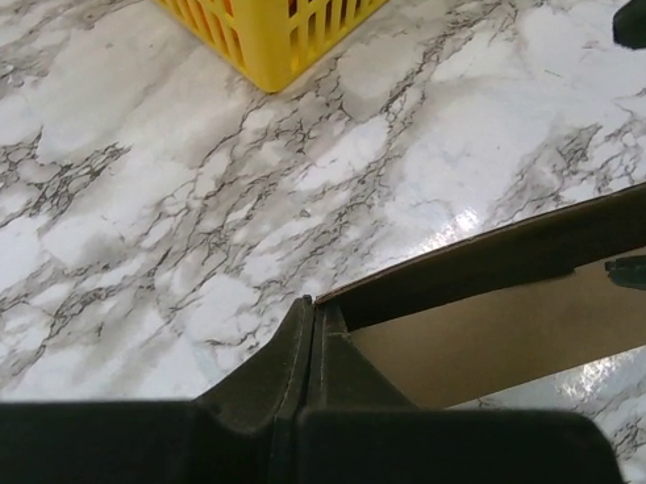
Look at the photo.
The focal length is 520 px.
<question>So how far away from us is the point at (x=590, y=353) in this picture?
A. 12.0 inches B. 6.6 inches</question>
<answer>B.</answer>
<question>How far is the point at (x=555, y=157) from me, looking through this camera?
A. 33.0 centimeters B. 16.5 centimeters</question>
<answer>A.</answer>
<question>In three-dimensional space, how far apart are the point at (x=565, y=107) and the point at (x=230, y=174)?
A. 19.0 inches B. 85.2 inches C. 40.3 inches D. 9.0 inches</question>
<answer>D.</answer>
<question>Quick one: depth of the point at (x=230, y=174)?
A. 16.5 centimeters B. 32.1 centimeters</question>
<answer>B.</answer>
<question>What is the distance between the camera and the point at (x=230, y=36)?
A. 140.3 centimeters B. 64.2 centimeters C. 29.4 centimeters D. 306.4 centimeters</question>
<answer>C.</answer>
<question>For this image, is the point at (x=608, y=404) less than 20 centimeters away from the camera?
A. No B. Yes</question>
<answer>A.</answer>
